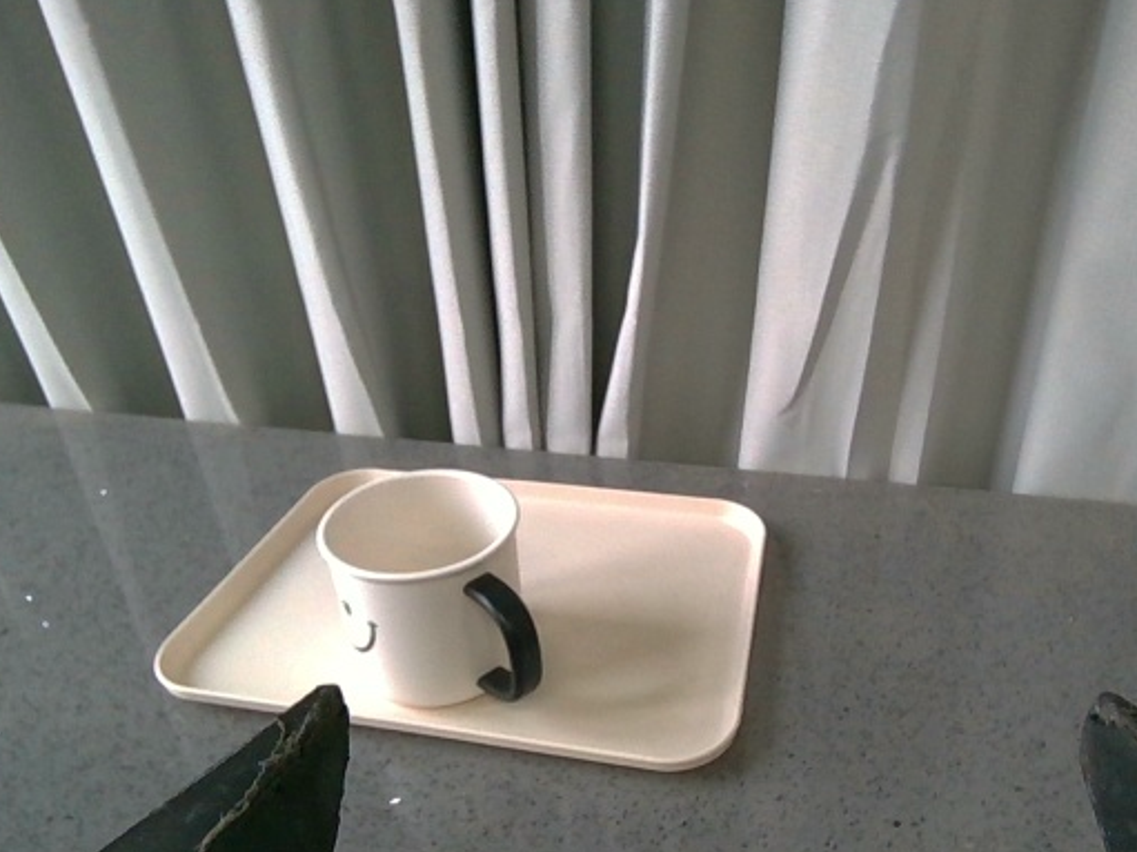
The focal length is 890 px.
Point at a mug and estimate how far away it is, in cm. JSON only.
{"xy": [417, 550], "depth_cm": 47.1}
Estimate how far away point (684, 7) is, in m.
0.47
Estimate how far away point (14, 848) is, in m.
0.37
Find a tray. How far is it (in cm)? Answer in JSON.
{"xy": [639, 583], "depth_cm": 52.6}
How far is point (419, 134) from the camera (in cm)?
54.3
